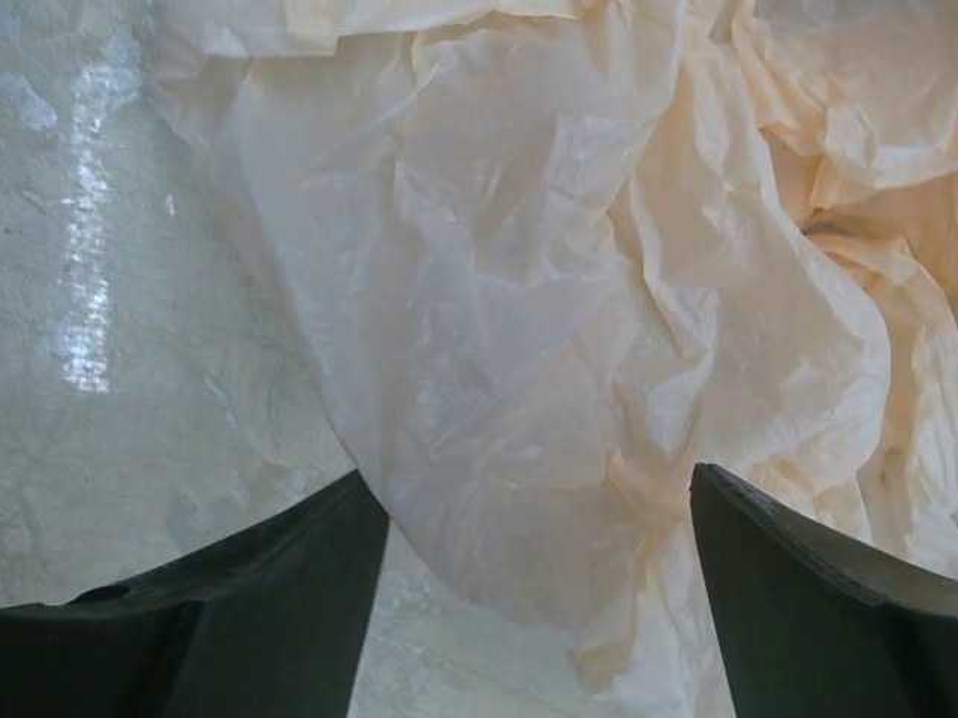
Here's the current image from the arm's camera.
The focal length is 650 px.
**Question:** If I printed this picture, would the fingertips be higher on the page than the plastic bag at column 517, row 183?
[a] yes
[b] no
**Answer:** [b]

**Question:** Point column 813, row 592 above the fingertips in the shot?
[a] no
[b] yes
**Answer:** [a]

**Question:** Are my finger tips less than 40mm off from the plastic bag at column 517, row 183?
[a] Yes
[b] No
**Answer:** [b]

